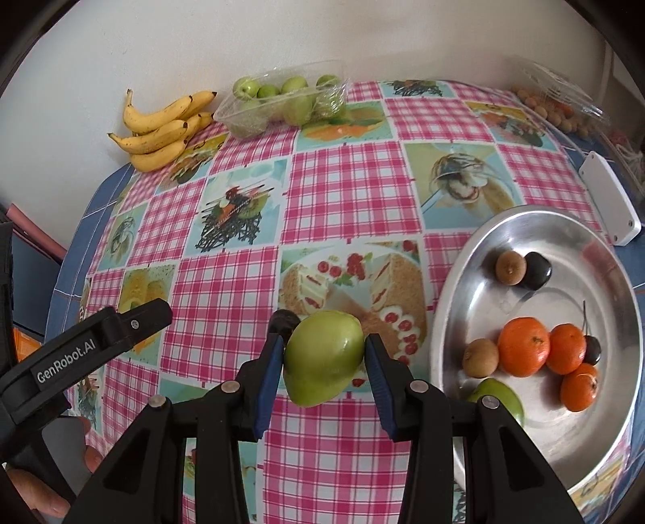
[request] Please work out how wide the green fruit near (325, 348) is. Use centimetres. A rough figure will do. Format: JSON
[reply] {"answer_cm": 4}
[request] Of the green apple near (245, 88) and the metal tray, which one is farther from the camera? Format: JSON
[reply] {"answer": "green apple"}
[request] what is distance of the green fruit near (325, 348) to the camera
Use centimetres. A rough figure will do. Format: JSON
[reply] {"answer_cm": 11}
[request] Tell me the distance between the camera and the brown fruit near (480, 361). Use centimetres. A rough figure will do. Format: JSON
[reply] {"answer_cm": 12}
